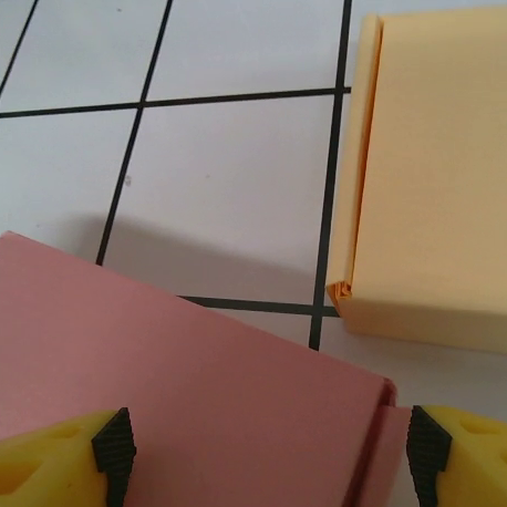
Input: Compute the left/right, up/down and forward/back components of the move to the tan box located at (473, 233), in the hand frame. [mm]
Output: right by 55 millimetres / up by 29 millimetres / forward by 41 millimetres
